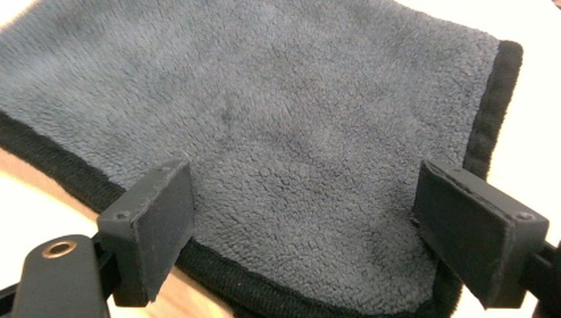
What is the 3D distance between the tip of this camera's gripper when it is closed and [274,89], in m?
0.043

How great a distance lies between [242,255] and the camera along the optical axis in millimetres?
88

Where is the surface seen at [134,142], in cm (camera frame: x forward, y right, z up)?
(10.7, -5.4, 0.6)

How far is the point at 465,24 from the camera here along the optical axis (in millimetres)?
176

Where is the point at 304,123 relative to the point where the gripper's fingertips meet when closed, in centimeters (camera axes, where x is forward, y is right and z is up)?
(0.5, 0.1, 2.1)

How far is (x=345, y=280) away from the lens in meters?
0.086

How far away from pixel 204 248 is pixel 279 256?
0.024 meters

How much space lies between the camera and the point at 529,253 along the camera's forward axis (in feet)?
0.208

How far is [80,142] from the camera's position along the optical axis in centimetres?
10.4

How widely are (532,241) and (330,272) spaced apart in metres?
0.050

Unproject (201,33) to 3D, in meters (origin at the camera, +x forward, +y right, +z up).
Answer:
(0.152, -0.041, 0.066)

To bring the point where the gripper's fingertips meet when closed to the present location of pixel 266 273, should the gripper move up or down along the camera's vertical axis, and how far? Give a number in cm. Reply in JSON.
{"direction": "down", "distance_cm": 2.8}

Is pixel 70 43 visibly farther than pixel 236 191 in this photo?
Yes

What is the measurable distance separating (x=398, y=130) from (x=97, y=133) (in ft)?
0.390

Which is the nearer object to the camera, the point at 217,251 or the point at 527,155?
the point at 217,251

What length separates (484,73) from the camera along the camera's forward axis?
0.466 ft

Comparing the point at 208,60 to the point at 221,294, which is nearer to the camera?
the point at 221,294

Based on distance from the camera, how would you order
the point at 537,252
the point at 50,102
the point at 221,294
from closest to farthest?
the point at 537,252 → the point at 221,294 → the point at 50,102

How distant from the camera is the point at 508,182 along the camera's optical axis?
0.125 metres

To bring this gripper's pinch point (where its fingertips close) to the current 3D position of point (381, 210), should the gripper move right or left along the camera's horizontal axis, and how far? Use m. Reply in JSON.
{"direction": "right", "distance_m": 0.025}

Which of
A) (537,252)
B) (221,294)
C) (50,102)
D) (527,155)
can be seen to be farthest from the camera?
(527,155)

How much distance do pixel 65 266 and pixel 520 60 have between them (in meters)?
0.207

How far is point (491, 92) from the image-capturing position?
0.135m

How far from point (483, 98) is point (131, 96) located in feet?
0.516

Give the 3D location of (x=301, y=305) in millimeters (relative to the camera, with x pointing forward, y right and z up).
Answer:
(83, 6, -43)

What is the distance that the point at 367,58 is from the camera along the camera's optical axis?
0.500 ft
